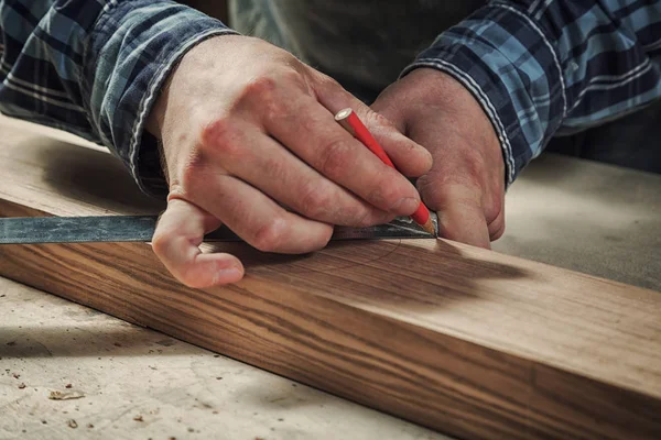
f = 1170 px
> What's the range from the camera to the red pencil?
604 millimeters.
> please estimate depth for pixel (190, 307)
626 millimeters.
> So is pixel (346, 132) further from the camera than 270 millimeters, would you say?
Yes.
